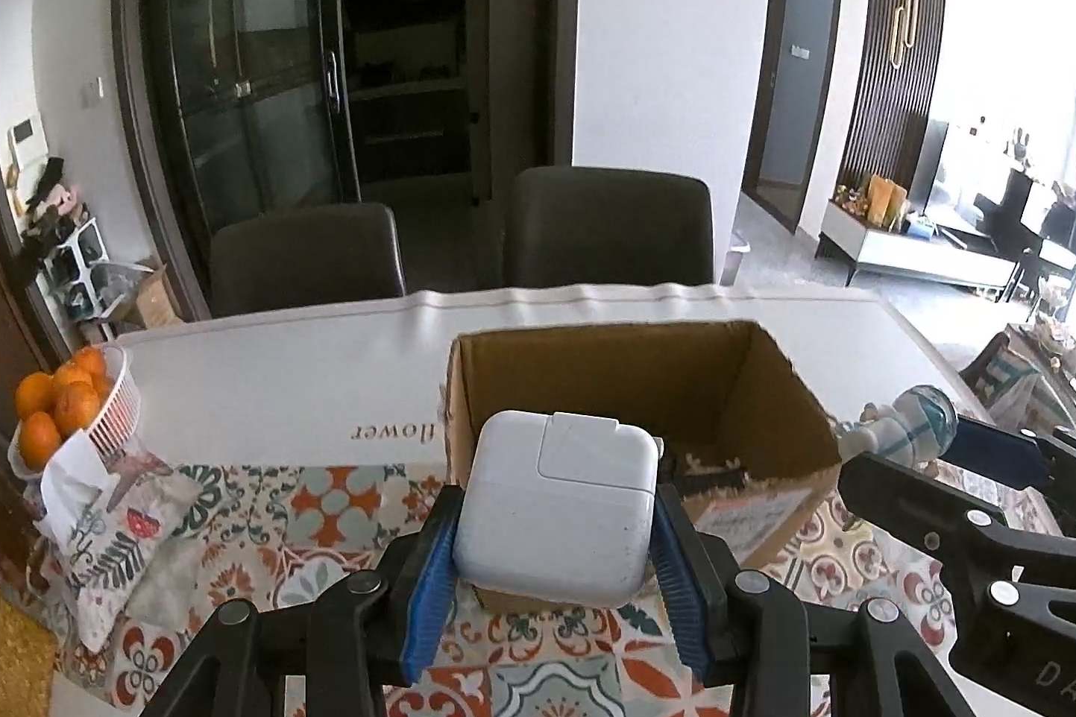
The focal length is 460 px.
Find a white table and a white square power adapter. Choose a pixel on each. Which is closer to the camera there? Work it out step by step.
White table: at (278, 381), depth ≈ 49.5 cm
White square power adapter: at (557, 510), depth ≈ 9.9 cm
Comparison: 9.9 < 49.5
Closer: white square power adapter
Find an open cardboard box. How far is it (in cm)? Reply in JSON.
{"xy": [719, 387], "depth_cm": 37.9}
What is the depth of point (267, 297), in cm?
64.0
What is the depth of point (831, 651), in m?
0.06
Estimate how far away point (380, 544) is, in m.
0.35
